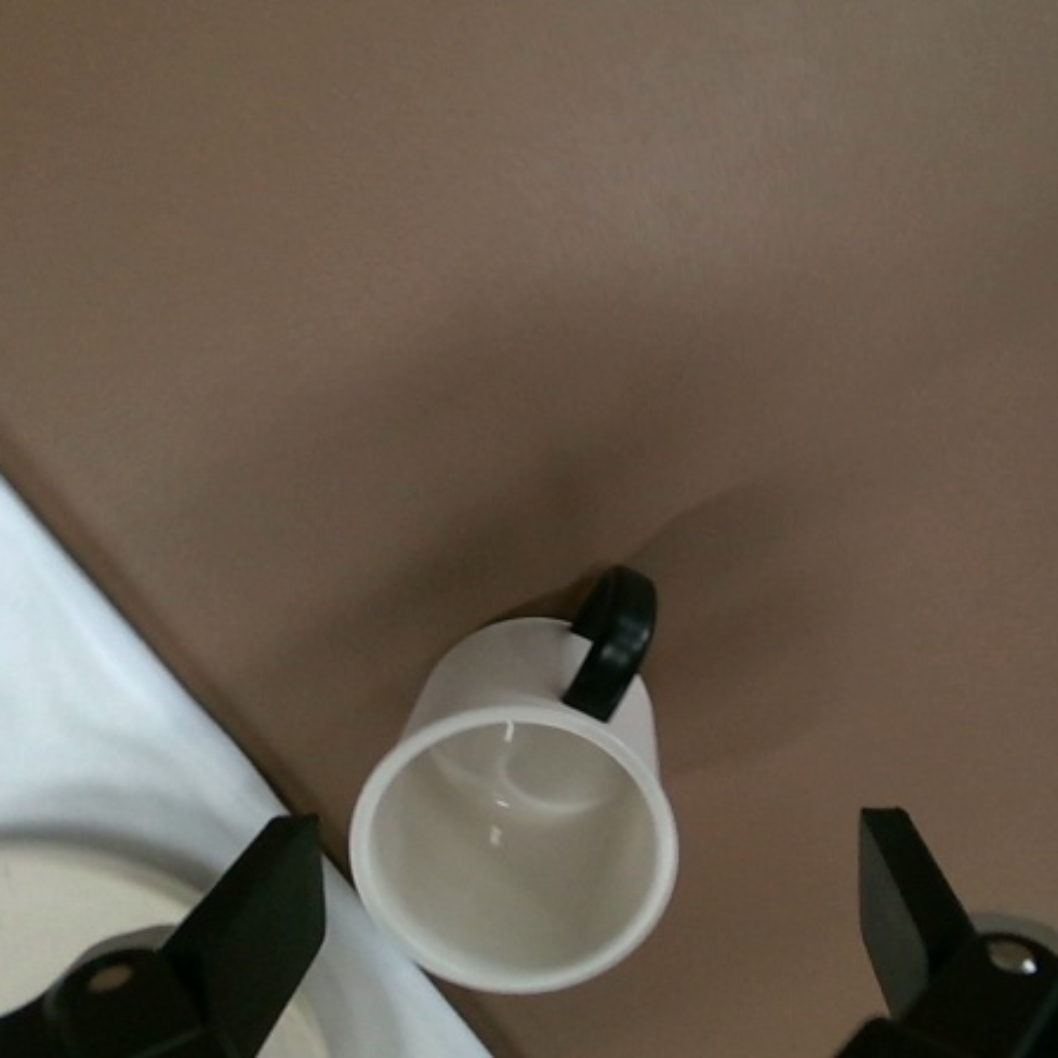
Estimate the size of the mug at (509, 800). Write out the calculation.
Physical size ≈ 12.1 cm
Edges: (493, 625), (527, 993)
Apparent size = √((527 - 493)² + (993 - 625)²) = 370 px
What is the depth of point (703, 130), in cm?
30.2
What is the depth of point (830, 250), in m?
0.313
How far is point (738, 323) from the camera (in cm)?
31.8
